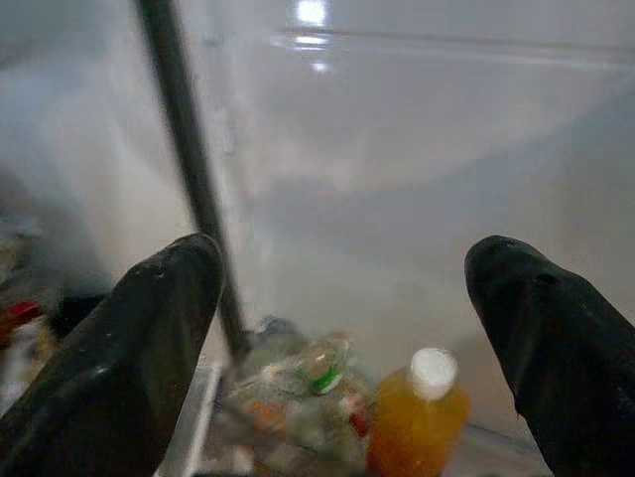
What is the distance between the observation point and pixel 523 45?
242 millimetres

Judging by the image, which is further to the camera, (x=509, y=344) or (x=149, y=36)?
(x=149, y=36)

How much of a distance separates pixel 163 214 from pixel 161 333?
32.5 cm

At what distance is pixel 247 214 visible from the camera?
34.6cm

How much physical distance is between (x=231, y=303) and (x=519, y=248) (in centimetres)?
35.6

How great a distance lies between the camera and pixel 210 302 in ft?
0.310

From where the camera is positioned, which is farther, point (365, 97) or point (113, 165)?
point (113, 165)

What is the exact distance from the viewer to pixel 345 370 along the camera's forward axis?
411mm

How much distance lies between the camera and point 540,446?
0.072m

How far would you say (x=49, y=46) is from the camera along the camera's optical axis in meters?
0.285

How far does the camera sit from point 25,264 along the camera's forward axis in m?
0.397

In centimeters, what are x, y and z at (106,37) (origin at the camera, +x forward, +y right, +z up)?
(27.9, -14.8, 14.0)

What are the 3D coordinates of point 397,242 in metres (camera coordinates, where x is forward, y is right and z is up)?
(0.331, 0.062, -0.002)

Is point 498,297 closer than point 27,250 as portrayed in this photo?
Yes

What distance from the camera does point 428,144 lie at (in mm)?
281

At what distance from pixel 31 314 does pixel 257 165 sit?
261 millimetres

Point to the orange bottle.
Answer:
(416, 426)

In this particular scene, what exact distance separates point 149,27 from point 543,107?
0.860 ft
